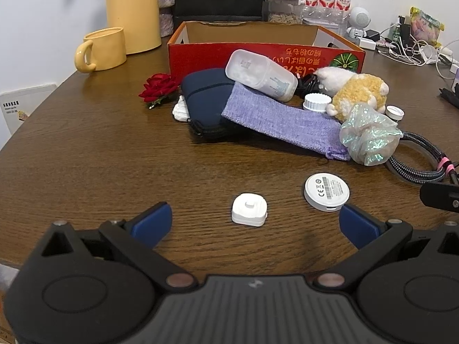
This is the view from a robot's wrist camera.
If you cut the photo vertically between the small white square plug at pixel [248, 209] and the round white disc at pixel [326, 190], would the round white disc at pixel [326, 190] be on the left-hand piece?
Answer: No.
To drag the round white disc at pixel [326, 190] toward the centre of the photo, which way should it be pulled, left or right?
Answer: Left.
